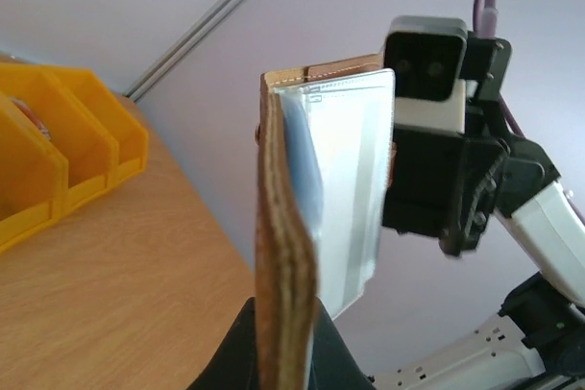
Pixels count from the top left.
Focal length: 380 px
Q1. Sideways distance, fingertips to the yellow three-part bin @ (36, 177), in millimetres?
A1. Maybe 260 millimetres to the left.

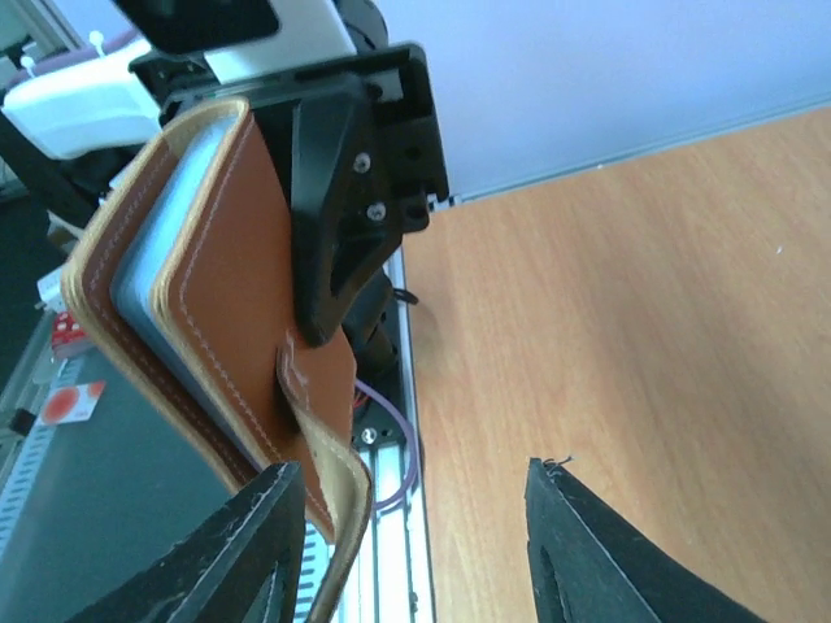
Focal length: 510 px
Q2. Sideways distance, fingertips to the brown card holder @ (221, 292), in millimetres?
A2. Maybe 36 millimetres to the left.

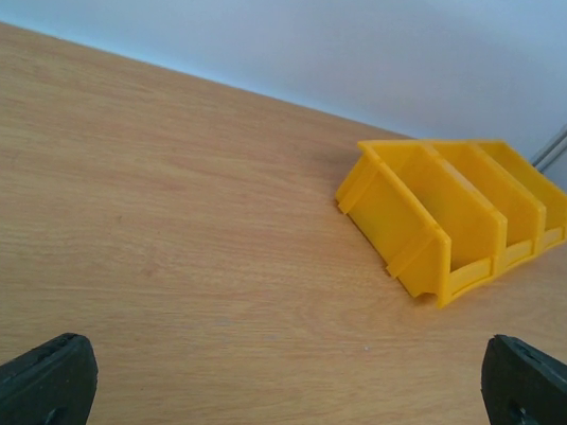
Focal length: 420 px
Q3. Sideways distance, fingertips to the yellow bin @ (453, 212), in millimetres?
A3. Maybe 186 millimetres to the right.

